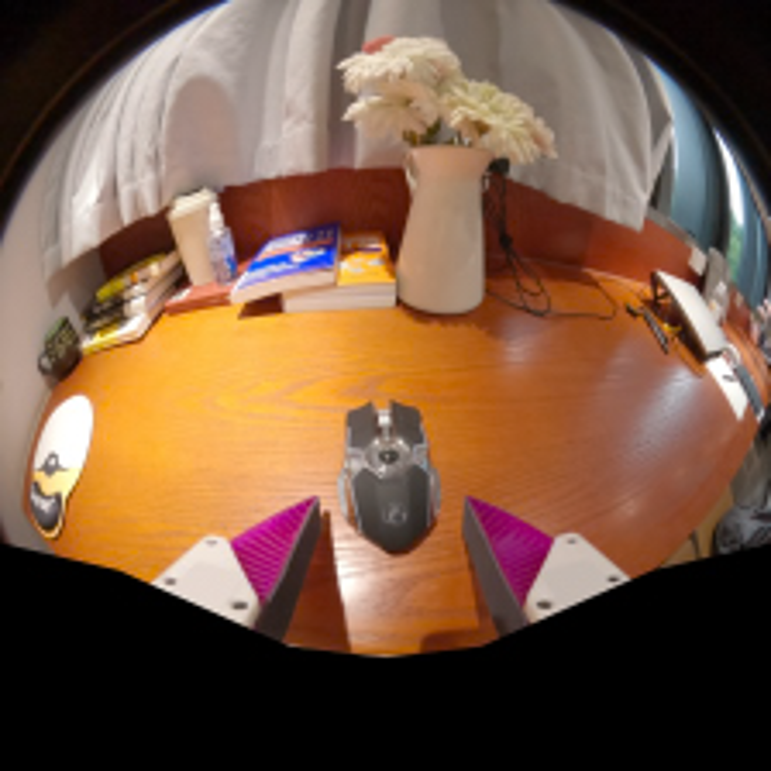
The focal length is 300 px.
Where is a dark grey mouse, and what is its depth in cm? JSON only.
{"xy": [387, 487], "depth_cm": 18.2}
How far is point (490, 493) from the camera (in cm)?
21.4
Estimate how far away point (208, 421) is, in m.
0.259
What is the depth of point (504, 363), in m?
0.320
